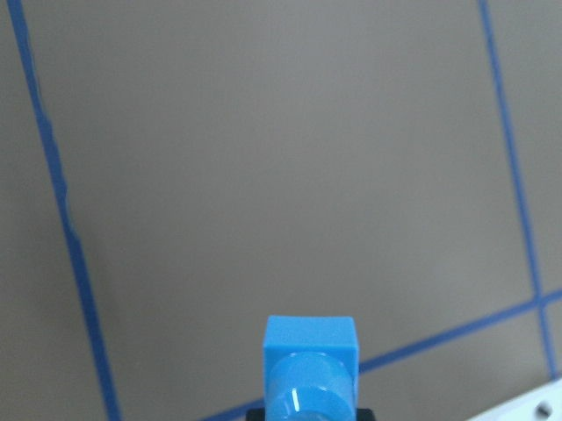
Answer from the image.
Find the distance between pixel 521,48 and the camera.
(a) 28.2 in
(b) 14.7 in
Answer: b
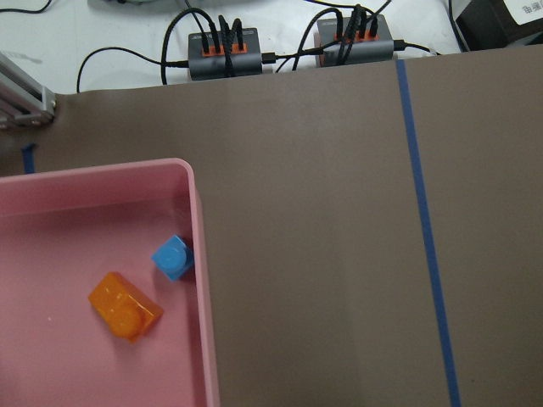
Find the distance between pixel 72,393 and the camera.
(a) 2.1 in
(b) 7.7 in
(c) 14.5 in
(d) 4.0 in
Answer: c
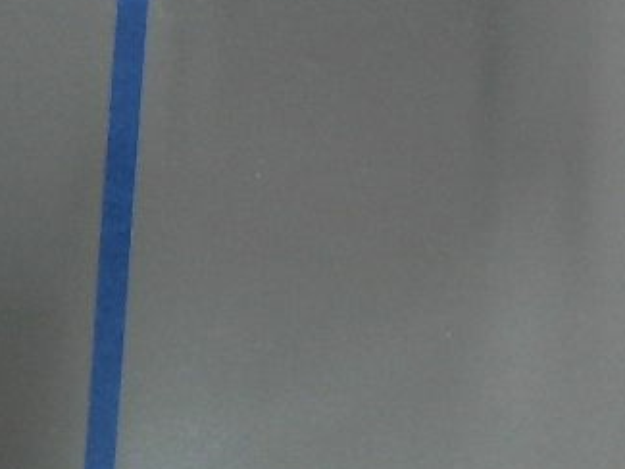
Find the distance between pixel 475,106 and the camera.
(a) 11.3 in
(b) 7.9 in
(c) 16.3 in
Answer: a
